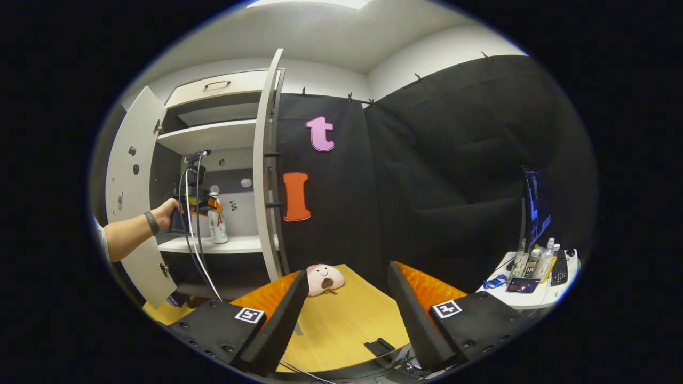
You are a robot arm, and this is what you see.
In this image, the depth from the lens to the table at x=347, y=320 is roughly 55.2 cm.
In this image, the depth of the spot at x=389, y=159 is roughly 109.7 cm.
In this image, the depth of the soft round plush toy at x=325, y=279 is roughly 77.7 cm.
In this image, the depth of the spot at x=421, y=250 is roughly 92.6 cm.
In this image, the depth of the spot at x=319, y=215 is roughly 102.8 cm.
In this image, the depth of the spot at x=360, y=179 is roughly 113.2 cm.
